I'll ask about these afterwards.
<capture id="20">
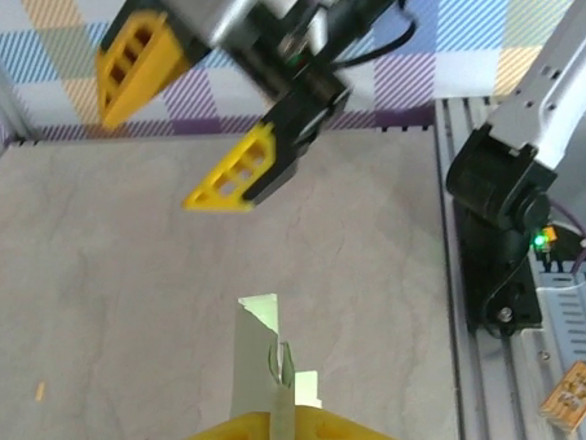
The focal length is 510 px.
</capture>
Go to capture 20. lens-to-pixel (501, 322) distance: 491 millimeters
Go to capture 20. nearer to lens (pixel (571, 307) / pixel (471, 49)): pixel (571, 307)
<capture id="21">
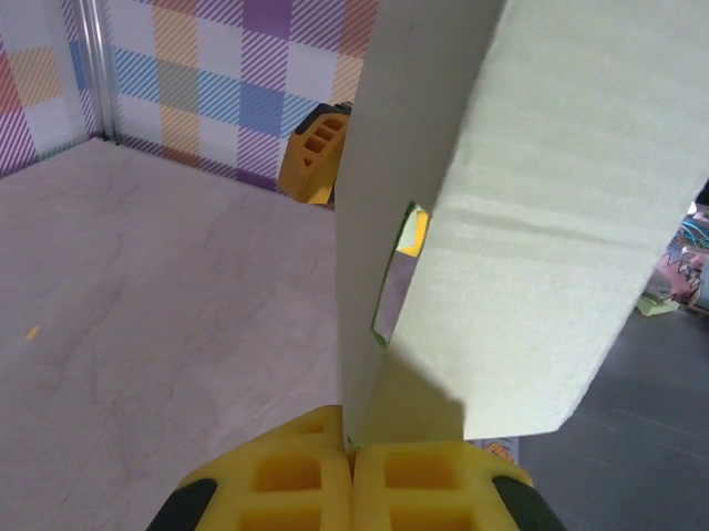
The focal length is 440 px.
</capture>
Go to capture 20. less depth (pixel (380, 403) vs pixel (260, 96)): pixel (380, 403)
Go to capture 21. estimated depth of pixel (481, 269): 64 millimeters
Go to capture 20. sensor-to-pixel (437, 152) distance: 711 millimeters
